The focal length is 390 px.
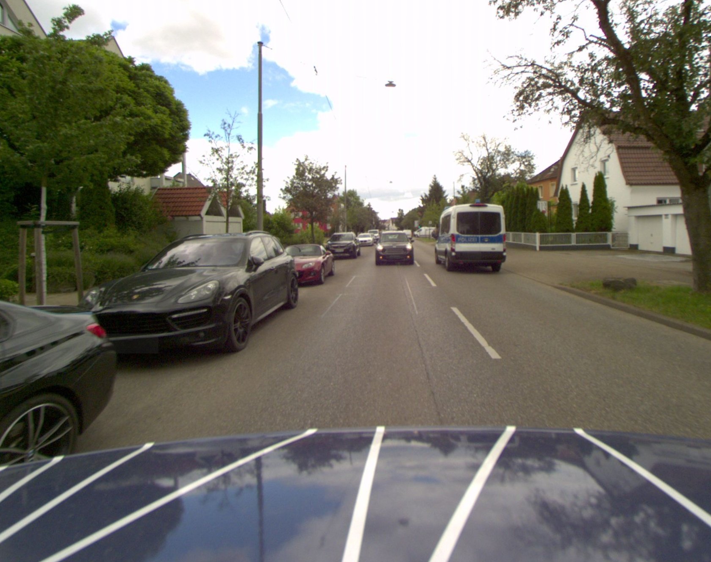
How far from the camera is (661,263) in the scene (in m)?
16.6

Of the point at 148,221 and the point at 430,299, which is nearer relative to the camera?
the point at 430,299

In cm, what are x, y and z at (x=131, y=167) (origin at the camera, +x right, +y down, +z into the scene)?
(-383, -196, 672)

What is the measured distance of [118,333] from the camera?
15.6 feet

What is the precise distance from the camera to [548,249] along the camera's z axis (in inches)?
905

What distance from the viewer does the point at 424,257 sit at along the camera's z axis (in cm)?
2217

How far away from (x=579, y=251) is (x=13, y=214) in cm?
2625

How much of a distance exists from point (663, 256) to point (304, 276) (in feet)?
62.6

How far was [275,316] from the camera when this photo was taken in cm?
734

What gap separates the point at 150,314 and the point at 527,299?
797 cm

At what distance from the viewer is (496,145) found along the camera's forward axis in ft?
75.3

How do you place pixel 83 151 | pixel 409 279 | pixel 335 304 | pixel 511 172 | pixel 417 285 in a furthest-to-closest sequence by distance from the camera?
pixel 511 172
pixel 409 279
pixel 417 285
pixel 335 304
pixel 83 151

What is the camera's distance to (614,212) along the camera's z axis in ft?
76.7

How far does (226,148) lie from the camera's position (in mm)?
12887

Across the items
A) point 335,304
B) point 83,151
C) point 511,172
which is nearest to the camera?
point 83,151

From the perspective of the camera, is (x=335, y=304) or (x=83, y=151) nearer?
(x=83, y=151)

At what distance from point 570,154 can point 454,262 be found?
24.5m

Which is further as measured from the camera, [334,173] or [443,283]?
[334,173]

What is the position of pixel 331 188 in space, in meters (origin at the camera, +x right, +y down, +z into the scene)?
(-1.53, -6.14, 25.16)

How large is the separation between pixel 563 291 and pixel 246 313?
8.03 metres

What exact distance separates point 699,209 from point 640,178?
21.0 m

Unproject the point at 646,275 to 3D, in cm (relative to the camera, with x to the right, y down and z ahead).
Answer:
(917, -16, 1160)

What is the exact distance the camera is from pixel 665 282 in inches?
406
